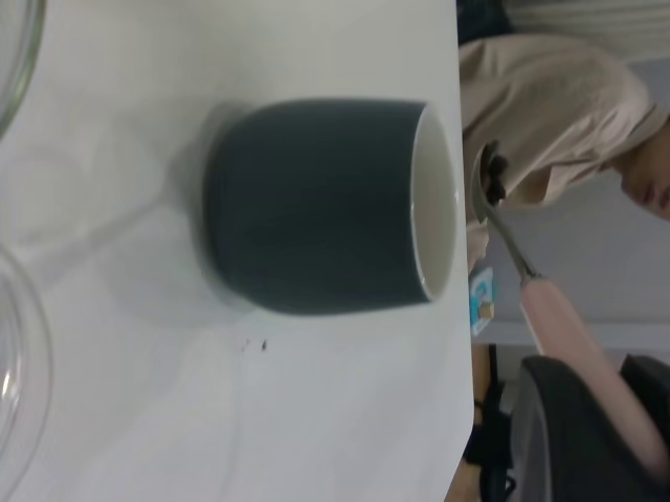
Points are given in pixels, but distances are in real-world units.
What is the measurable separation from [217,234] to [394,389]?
0.287 metres

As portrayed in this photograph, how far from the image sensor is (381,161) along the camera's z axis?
0.231m

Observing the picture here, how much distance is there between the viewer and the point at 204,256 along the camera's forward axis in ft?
0.866

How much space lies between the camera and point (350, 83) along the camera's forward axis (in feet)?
1.386

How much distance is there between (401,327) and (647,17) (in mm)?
818

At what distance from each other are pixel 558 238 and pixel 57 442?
1290mm

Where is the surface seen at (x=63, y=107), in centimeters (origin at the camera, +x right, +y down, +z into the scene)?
(-8.5, -4.6, 19.7)

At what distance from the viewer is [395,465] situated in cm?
50.7

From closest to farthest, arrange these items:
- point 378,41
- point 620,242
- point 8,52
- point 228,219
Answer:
point 8,52
point 228,219
point 378,41
point 620,242

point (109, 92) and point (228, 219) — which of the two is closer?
point (109, 92)

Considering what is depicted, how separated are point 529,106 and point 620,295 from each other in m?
0.503

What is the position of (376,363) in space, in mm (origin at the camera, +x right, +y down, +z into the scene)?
(25, 77, 467)

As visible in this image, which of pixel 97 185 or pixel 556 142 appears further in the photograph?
pixel 556 142

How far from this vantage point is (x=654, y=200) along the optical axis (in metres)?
1.102

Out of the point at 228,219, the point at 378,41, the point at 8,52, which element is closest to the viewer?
the point at 8,52

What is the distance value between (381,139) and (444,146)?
0.194 ft

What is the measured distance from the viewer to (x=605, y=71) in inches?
40.66

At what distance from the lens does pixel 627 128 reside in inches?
42.09

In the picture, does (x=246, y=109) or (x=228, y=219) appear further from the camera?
(x=246, y=109)

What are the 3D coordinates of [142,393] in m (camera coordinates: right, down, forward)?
(-0.071, 0.048, 0.229)

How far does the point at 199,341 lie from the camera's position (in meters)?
0.261

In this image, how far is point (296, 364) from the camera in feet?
1.127

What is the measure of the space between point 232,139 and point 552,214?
1.205m
